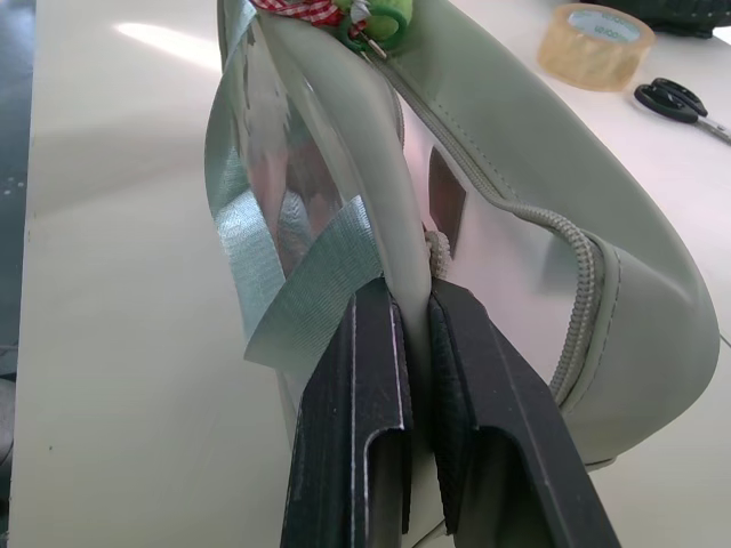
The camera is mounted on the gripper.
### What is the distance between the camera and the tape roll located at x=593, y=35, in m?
About 0.448 m.

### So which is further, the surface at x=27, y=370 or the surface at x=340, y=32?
The surface at x=27, y=370.

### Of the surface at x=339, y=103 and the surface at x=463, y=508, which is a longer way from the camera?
The surface at x=339, y=103.

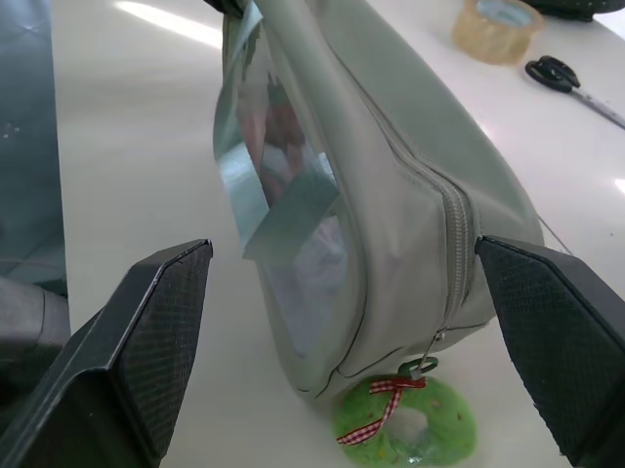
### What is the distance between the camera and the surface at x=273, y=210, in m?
About 0.185 m.

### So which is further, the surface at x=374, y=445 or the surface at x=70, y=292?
The surface at x=70, y=292.

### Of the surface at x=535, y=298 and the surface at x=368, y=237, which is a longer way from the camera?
The surface at x=368, y=237.

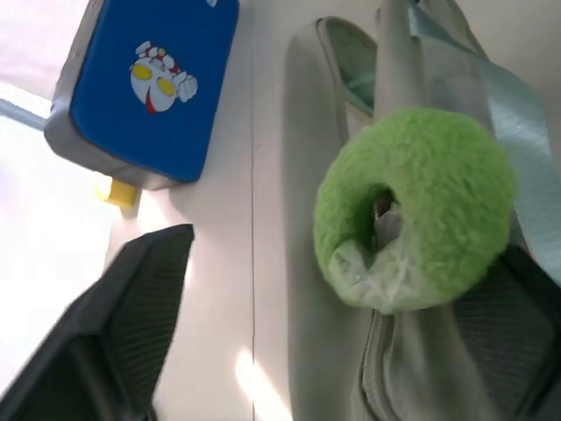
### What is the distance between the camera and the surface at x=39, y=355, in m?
About 0.057 m.

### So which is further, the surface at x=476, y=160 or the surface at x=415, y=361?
The surface at x=415, y=361.

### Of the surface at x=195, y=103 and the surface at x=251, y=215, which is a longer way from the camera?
The surface at x=195, y=103.

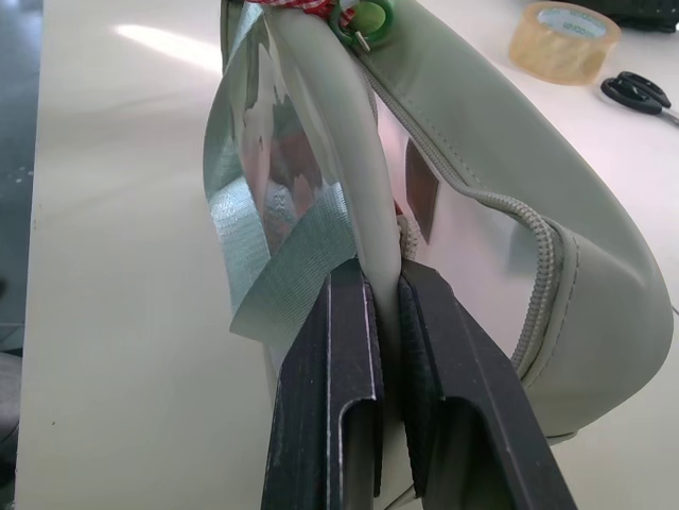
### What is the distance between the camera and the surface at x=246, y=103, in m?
About 0.180 m.

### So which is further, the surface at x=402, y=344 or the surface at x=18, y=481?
The surface at x=18, y=481.

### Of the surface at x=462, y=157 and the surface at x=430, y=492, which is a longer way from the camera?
The surface at x=462, y=157.

